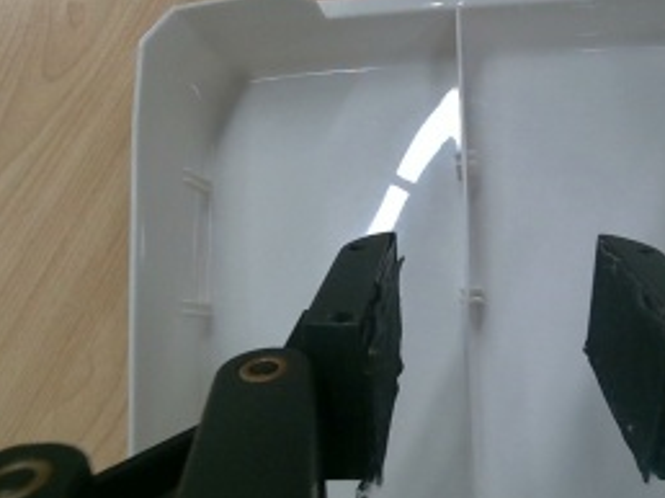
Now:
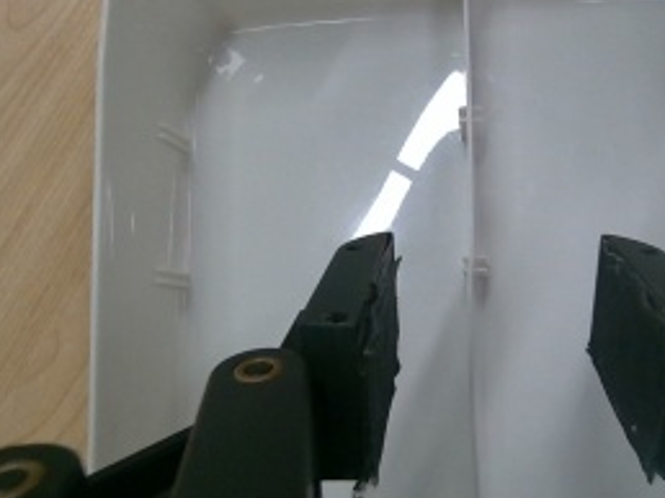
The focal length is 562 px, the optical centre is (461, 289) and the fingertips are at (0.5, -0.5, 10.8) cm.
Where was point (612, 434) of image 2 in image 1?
[609, 434]
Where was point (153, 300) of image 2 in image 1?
[180, 329]
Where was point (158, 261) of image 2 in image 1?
[183, 293]
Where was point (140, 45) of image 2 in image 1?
[166, 97]
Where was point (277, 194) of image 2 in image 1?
[289, 226]
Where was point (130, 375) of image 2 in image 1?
[160, 398]
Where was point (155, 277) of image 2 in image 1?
[182, 307]
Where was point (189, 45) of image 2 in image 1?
[210, 94]
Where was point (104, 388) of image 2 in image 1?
[138, 410]
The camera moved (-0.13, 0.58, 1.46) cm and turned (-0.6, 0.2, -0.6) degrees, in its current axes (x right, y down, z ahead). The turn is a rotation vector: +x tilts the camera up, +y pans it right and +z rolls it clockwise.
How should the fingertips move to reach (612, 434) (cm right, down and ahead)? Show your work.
Same point in image 1: (609, 434)
Lens distortion: small
Corrected for the turn = (609, 434) rotated by (0.6, -0.2, 0.6) degrees = (605, 429)
Disparity in x = 605 − 612 = -7 px, too small to triangulate
Depth by eye ≈ 14.4 cm
Right of the camera = (x − centre x) × depth ÷ focal length = (612 − 461) × 14.4 ÷ 562 = 3.9 cm
Down from the camera = (y − centre y) × depth ÷ focal length = (434 − 289) × 14.4 ÷ 562 = 3.7 cm
From the fingertips = (right, down, depth) − fingertips = (3.9, 3.7, 14.4) − (0.5, -0.5, 10.8) = (3.4, 4.2, 3.6) cm
Would the fingertips close on that exact spot? no
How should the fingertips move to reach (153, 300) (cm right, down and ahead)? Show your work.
Same point in image 1: (180, 329)
Lens distortion: small
Corrected for the turn = (180, 329) rotated by (0.6, -0.2, 0.6) degrees = (177, 320)
Disparity in x = 177 − 153 = 24 px
Pixels from centre = 177 − 461 = -284 px
Depth = (focal length × move right − pixels from centre × move ahead) ÷ disparity = (562 × (-0.13) − (-284) × 1.46) ÷ 24 = (-73.06 − (-414.64)) ÷ 24 = 341.58 ÷ 24 = 14.2 cm
Right of the camera = (x − centre x) × depth ÷ focal length = (153 − 461) × 14.2 ÷ 562 = -7.8 cm
Down from the camera = (y − centre y) × depth ÷ focal length = (300 − 289) × 14.2 ÷ 562 = 0.3 cm
From the fingertips = (right, down, depth) − fingertips = (-7.8, 0.3, 14.2) − (0.5, -0.5, 10.8) = (-8.3, 0.8, 3.4) cm
Would the fingertips close on that exact spot? no
